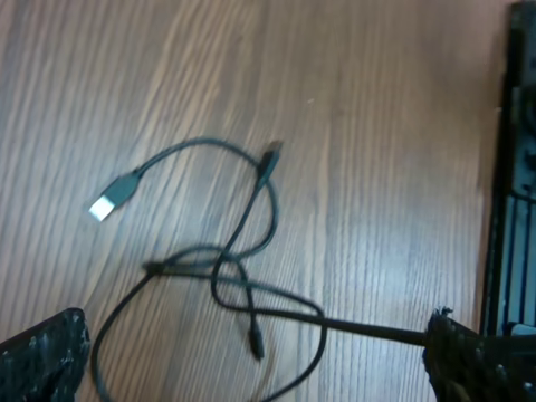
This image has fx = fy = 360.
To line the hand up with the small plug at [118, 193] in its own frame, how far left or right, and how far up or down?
11.1 cm left, 4.6 cm down.
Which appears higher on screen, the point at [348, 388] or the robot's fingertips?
The robot's fingertips.
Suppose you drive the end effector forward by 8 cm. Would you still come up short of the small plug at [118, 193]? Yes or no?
Yes.
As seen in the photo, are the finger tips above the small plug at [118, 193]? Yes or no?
No.
